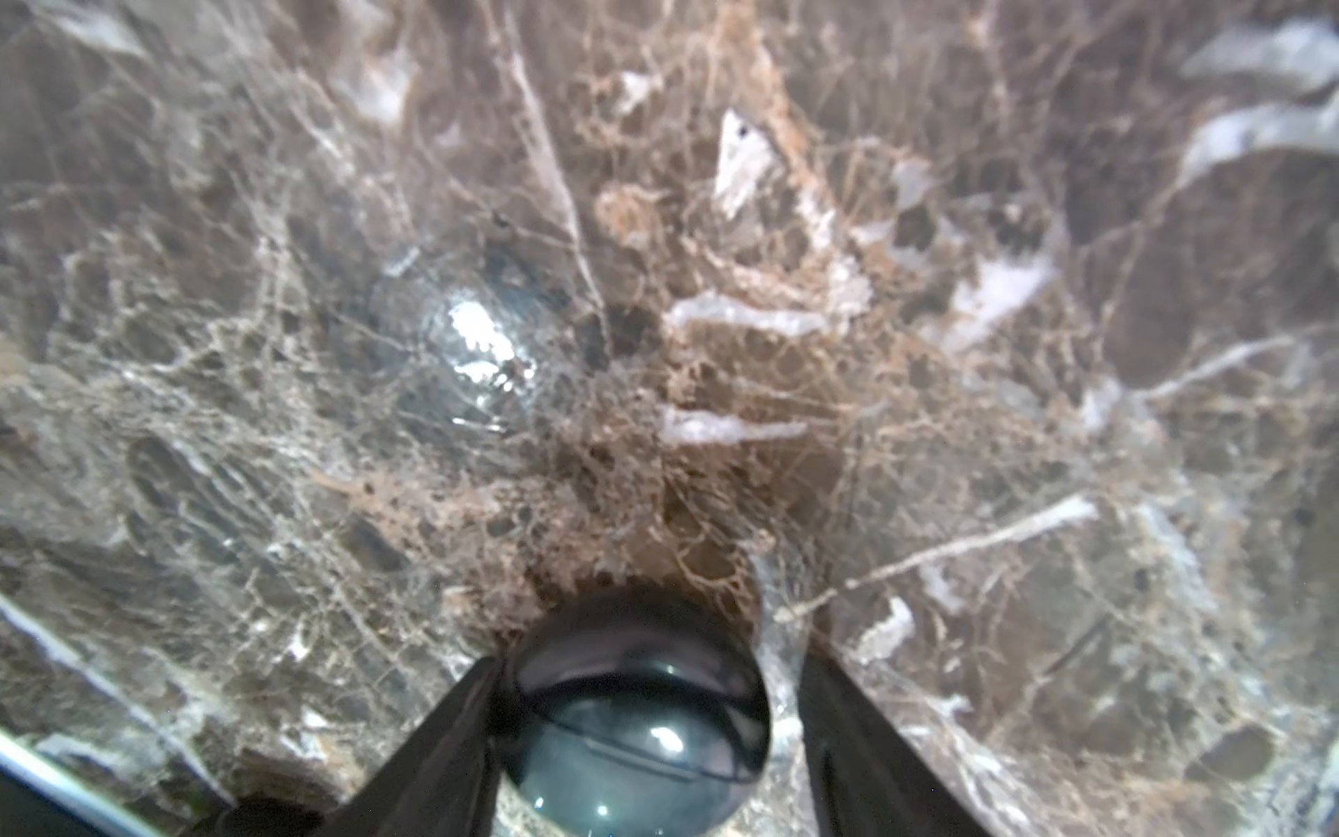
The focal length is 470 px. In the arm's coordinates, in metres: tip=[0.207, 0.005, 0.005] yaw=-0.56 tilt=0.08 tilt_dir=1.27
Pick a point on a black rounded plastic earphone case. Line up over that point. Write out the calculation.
Black rounded plastic earphone case: at (616, 713)
Going straight down, the gripper lands at: (655, 682)
Error right in the image ≈ -0.006 m
Error up in the image ≈ 0.013 m, after correcting for the viewing angle (in raw pixels, the point is below the landing spot)
Image right, in the arm's axes = (cos(yaw), sin(yaw)) = (cos(-0.56), sin(-0.56)) = (0.847, -0.531)
Image up, in the arm's axes = (-sin(yaw), cos(yaw)) = (0.531, 0.847)
Move = error right · image right + error up · image up = -0.006 · (0.847, -0.531) + 0.013 · (0.531, 0.847) = (0.002, 0.014) m
Target = tip + move = (0.207, 0.005) + (0.002, 0.014) = (0.209, 0.019) m
Length of the move = √(0.002² + 0.014²) = 0.014 m
Lined up to begin with (within 0.02 m)? 0.014 < 0.02, so yes
